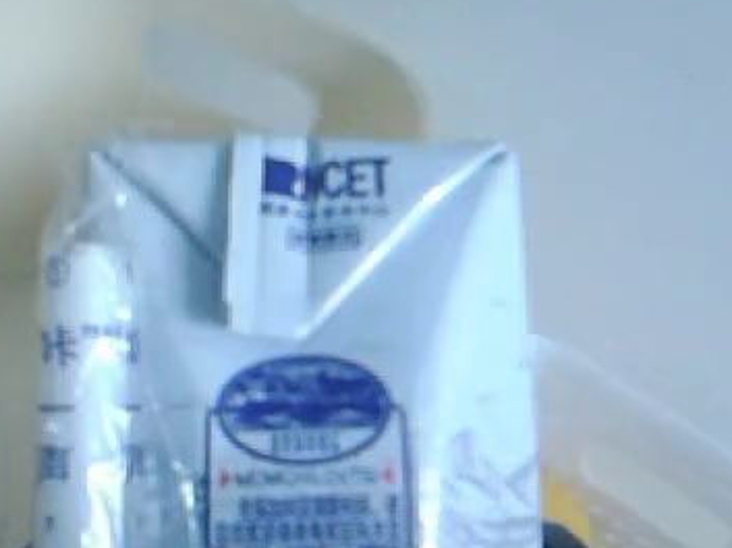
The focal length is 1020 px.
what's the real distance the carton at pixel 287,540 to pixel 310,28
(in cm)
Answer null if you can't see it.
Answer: 30.4 cm
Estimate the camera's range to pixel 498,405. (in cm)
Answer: 9.3 cm
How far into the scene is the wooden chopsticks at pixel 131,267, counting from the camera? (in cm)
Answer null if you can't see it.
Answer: null
